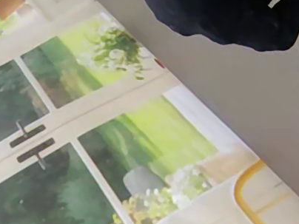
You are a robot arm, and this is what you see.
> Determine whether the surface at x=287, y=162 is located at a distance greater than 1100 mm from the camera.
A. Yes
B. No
B.
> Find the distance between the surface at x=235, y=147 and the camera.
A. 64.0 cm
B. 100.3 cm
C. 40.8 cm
A.
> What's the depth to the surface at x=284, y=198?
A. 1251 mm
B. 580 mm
B.
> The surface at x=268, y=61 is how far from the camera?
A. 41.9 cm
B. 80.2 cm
A.
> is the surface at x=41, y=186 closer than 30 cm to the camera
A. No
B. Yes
A.
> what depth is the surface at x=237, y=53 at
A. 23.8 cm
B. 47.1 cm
B.
